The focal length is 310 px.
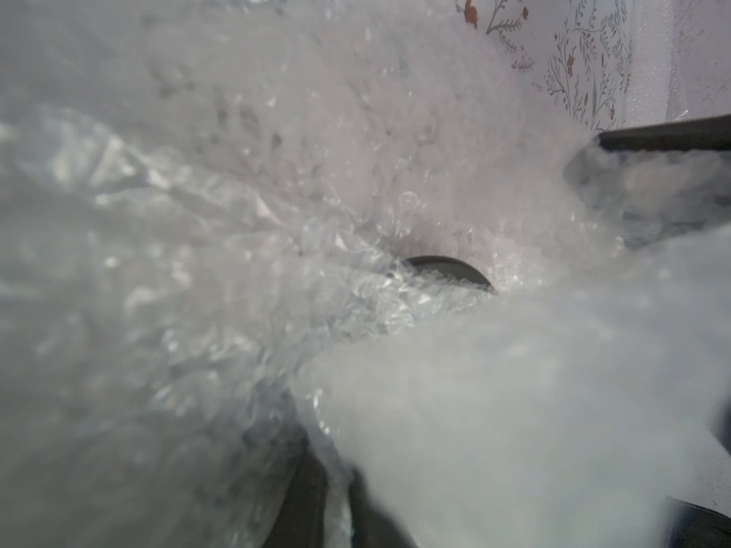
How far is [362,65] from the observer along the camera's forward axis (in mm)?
83

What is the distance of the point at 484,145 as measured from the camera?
12.8 cm

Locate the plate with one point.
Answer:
(442, 268)

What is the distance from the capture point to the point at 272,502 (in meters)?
0.08

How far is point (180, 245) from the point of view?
0.191 ft

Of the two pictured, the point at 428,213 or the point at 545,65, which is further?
the point at 545,65

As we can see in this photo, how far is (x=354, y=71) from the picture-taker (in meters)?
0.08

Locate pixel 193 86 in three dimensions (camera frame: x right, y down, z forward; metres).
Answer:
(-0.034, -0.035, 0.059)

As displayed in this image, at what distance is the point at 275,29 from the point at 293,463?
10.0 cm

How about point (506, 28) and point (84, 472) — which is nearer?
point (84, 472)

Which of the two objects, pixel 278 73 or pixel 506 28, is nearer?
pixel 278 73

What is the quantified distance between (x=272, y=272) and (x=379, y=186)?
41 mm

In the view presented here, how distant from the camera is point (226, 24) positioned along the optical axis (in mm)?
61

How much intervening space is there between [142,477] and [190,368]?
0.074 feet

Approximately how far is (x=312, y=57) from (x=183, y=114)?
3.4cm

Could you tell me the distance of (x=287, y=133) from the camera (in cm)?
7.2

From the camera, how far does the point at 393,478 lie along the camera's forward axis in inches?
2.60

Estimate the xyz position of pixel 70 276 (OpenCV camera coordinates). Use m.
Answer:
(-0.050, 0.000, 0.049)

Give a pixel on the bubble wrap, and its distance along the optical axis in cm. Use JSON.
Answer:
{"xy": [211, 227], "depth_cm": 6.2}
